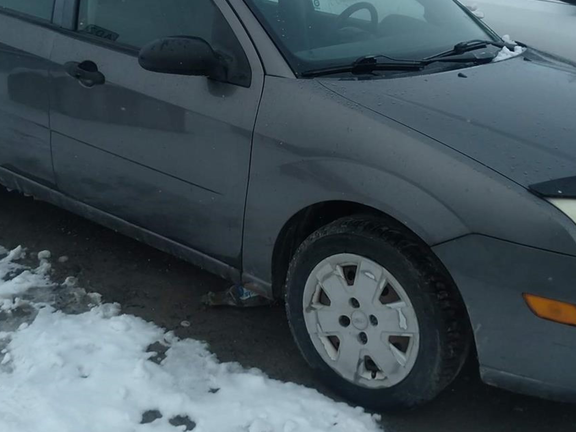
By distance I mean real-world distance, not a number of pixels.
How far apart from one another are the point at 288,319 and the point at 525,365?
36.2 inches

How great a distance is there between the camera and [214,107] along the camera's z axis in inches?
126

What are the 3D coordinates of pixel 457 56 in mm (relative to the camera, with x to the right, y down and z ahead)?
(716, -674, 3443)

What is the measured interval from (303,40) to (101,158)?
42.7 inches

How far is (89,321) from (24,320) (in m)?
0.28

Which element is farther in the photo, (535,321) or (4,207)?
(4,207)

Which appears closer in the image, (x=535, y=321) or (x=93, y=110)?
(x=535, y=321)

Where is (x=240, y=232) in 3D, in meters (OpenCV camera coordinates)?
(-0.18, 0.06, 3.24)

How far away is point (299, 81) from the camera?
9.97 feet

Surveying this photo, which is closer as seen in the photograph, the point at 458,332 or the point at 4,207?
the point at 458,332

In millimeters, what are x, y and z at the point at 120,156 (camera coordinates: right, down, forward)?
(-723, -260, 3587)

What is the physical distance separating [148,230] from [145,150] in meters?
0.38

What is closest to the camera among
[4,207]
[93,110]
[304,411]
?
[304,411]

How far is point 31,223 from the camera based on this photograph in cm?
468

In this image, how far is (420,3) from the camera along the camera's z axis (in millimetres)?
3857

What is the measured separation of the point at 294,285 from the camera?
10.2 feet

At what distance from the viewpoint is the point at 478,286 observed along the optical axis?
2.63m

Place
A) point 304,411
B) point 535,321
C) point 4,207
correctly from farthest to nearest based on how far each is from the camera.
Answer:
point 4,207 > point 304,411 > point 535,321

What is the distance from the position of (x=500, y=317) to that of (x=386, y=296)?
40 centimetres

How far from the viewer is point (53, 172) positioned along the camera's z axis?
13.0 feet

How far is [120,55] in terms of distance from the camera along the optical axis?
3.51 meters

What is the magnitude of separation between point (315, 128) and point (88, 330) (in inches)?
54.1

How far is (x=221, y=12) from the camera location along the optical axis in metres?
3.23
